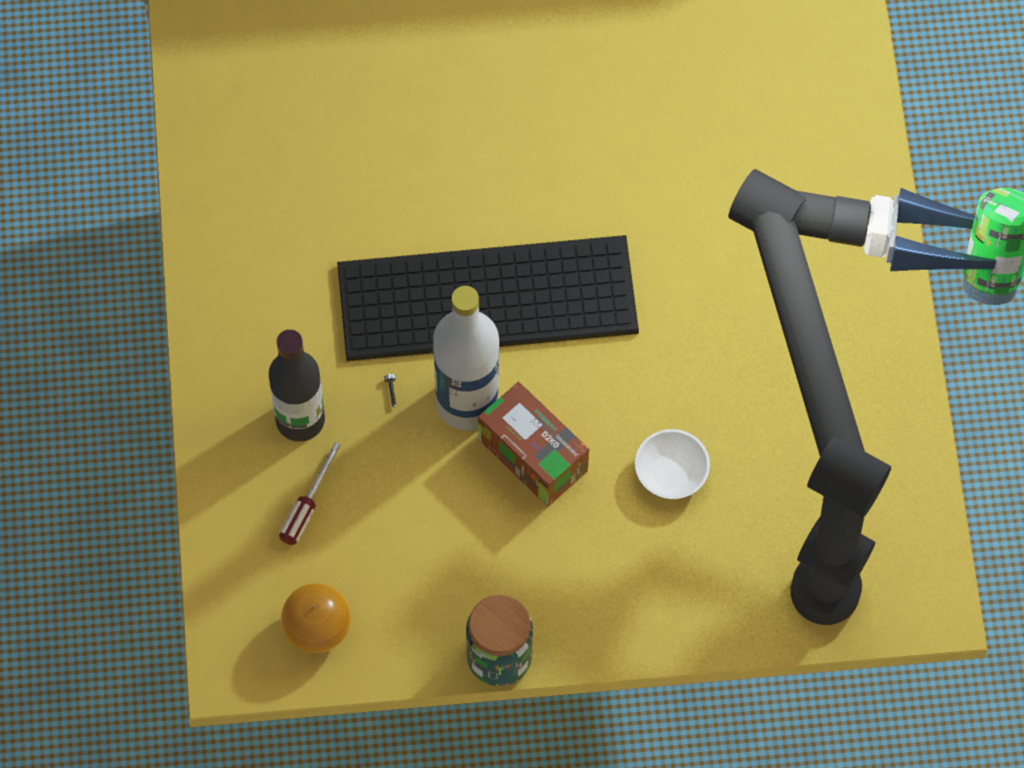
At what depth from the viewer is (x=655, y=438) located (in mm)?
4008

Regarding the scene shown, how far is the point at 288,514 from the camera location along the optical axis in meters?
3.981

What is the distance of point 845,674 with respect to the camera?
15.360ft

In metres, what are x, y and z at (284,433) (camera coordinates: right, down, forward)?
(-0.273, 0.059, 4.023)

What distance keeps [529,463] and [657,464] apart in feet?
0.561

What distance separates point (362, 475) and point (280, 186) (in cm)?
40.1

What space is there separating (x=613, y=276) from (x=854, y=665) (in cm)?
56.4

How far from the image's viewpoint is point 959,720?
15.277 feet

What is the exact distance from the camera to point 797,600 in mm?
3922

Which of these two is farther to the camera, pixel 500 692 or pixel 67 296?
pixel 67 296

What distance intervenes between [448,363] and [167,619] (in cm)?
100.0

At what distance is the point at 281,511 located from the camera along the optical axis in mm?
3996

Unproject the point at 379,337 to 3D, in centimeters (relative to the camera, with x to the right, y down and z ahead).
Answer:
(-16.1, -5.6, 406.8)

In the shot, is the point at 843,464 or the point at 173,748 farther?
the point at 173,748

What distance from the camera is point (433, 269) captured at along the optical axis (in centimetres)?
410.4

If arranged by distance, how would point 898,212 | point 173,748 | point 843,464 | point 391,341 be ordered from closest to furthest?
point 843,464, point 898,212, point 391,341, point 173,748

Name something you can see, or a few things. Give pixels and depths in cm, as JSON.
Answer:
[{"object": "jar", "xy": [499, 640], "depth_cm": 380.8}, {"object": "bottle", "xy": [465, 362], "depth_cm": 386.0}]

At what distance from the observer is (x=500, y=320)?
4077 millimetres
